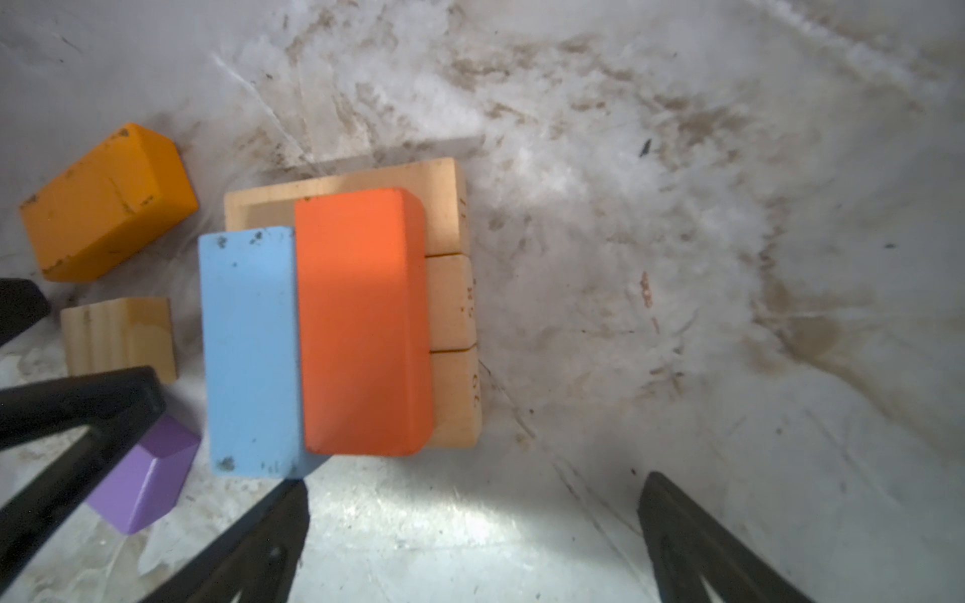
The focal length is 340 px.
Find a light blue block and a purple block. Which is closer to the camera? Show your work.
Light blue block: pixel (249, 294), depth ≈ 8.7 cm
Purple block: pixel (135, 495), depth ≈ 11.3 cm
Depths: 8.7 < 11.3
Closer to the camera: light blue block
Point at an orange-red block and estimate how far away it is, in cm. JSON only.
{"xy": [360, 233], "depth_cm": 8.1}
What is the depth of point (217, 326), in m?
0.090
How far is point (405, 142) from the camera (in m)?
0.110
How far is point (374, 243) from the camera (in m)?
0.080
